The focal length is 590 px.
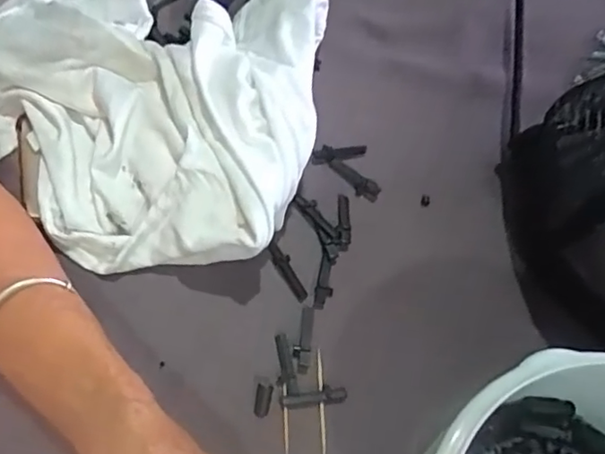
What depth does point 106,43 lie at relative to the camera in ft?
1.155

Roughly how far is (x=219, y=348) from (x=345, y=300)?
9.2 cm

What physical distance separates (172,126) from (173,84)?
24 millimetres

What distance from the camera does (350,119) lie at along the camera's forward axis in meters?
0.405

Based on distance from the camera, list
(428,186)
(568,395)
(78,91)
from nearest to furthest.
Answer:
(568,395), (78,91), (428,186)

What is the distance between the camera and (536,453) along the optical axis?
11.67 inches

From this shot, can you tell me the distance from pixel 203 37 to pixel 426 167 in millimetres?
157

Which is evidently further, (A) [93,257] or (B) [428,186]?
(B) [428,186]

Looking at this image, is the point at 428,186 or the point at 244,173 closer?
the point at 244,173

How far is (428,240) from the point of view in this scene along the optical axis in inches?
14.58

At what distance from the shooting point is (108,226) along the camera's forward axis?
0.330 metres

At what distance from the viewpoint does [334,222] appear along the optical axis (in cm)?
36.4

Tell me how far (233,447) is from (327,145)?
197mm

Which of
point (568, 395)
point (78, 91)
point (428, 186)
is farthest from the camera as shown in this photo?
point (428, 186)

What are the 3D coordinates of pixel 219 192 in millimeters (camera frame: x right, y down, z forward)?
(-46, -17, 317)

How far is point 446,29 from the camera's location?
44.8cm

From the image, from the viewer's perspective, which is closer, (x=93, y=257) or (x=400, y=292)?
(x=93, y=257)

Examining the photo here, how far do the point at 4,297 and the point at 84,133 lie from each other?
0.418 ft

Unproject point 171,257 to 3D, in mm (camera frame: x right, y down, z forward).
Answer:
(-75, 17, 326)

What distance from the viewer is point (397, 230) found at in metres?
0.372

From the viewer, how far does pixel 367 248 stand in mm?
364

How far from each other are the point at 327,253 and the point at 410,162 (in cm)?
8.4

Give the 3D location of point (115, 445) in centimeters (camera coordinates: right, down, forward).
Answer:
(-7.9, 9.2, 23.0)
